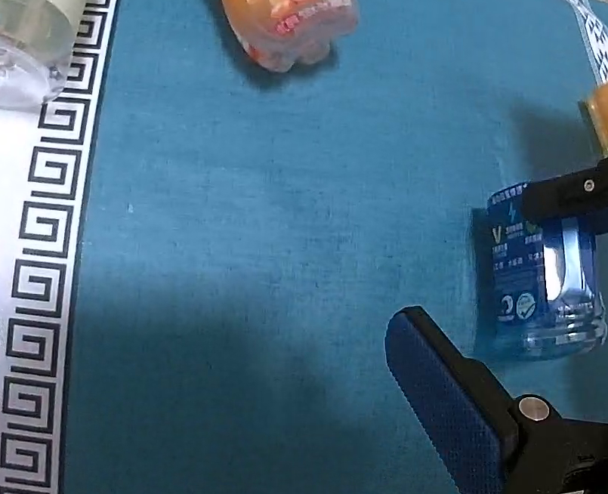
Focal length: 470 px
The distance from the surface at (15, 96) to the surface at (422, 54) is 23 centimeters.
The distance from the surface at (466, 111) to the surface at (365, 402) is 18 centimeters.
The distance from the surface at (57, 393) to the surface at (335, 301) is 13 centimeters.
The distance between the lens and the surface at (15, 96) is 16 centimeters.
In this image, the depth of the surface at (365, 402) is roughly 22 centimeters.
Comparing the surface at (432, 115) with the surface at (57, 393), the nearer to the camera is the surface at (57, 393).
